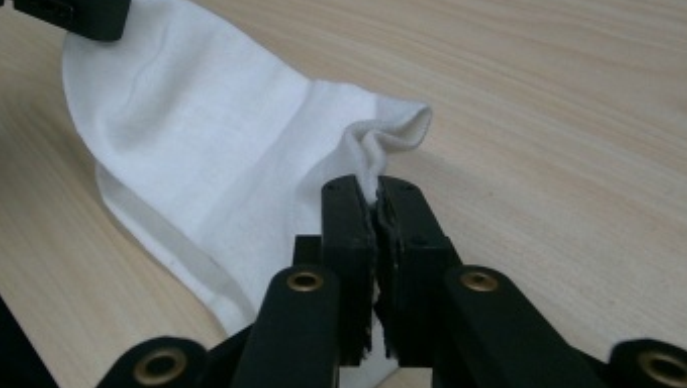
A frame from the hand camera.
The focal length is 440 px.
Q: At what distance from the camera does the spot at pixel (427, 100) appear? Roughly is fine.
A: Around 21 cm
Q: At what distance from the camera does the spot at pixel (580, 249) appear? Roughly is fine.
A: Around 16 cm
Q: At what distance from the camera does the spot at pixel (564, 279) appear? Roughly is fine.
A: Around 16 cm
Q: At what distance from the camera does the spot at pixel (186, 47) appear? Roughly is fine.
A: Around 18 cm
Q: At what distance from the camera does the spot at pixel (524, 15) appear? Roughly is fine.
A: Around 23 cm
